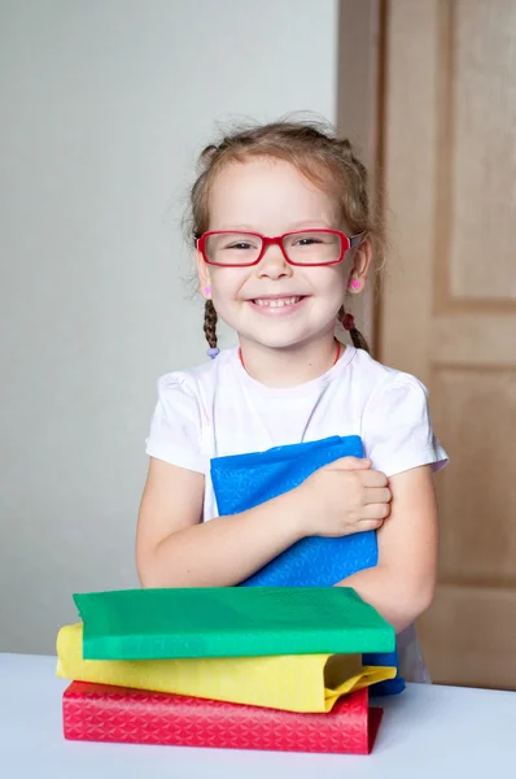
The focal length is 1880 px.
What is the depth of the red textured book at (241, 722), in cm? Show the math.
Edge pixels: (61, 714), (379, 722)
Actual size: about 19.9 cm
Apparent size = sqrt((379 - 61)^2 + (722 - 714)^2) = 318 px
Depth = focal length * actual size / apparent size = 1880 * 19.9 / 318 = 117.6 cm
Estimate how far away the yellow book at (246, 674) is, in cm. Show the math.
Edge pixels: (56, 638), (394, 677)
Actual size: about 21.3 cm
Apparent size = sqrt((394 - 56)^2 + (677 - 638)^2) = 340 px
Depth = focal length * actual size / apparent size = 1880 * 21.3 / 340 = 117.8 cm
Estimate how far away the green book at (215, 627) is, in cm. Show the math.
Edge pixels: (83, 625), (384, 619)
Actual size: about 18.6 cm
Apparent size = sqrt((384 - 83)^2 + (625 - 619)^2) = 301 px
Depth = focal length * actual size / apparent size = 1880 * 18.6 / 301 = 116.2 cm
